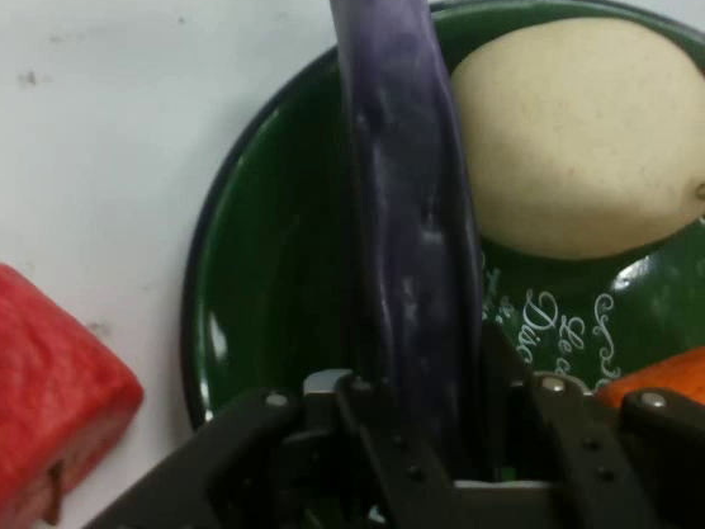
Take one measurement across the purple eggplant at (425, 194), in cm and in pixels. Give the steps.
Physical size ≈ 2.5 cm
Opposite edges: (355, 203), (469, 189)
Apparent size = √((469 - 355)² + (203 - 189)²) = 115 px
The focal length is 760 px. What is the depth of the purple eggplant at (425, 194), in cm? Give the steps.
Depth = focal length · physical size / apparent size = 760 · 2.5 / 115 = 16.5 cm
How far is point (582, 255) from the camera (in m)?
0.241
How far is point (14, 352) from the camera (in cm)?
20.0
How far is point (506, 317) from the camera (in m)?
0.257
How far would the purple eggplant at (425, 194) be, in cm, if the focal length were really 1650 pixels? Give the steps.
Depth = focal length · physical size / apparent size = 1650 · 2.5 / 115 = 35.9 cm
